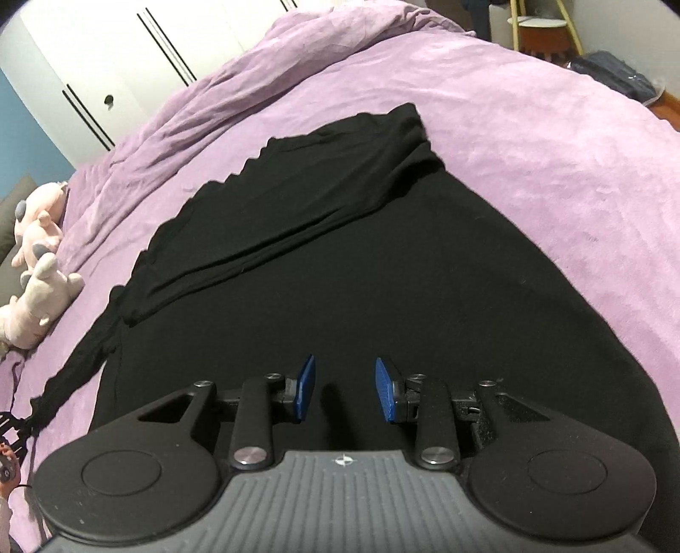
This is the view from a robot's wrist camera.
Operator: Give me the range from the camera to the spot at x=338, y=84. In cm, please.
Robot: 52.6
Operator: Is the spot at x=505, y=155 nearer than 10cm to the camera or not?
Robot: No.
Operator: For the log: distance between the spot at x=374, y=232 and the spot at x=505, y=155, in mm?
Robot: 134
